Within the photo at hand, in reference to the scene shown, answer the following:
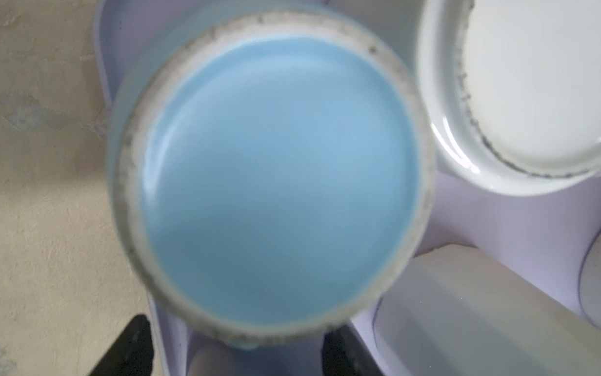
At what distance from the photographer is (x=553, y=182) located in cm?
10.9

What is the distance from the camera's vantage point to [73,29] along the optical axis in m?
0.123

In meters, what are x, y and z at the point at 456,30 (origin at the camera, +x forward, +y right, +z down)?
(0.085, 0.037, -0.037)

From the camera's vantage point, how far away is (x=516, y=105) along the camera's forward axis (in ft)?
0.315

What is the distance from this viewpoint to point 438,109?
93mm

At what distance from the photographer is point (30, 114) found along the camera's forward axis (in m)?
0.127

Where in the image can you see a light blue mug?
(272,186)

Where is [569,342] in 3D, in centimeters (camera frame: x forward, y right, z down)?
(15.1, 9.7, 5.2)

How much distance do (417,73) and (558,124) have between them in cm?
4.1

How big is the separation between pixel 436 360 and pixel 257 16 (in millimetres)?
166

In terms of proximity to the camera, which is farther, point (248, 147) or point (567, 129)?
point (567, 129)

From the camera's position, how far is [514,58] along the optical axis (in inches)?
3.61

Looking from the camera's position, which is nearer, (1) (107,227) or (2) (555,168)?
(2) (555,168)

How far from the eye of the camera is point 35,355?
0.160m

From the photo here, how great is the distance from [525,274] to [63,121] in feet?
0.890

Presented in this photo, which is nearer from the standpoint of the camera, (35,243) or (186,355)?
(35,243)

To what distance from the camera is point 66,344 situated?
163 millimetres

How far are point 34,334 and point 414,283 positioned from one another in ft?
0.660
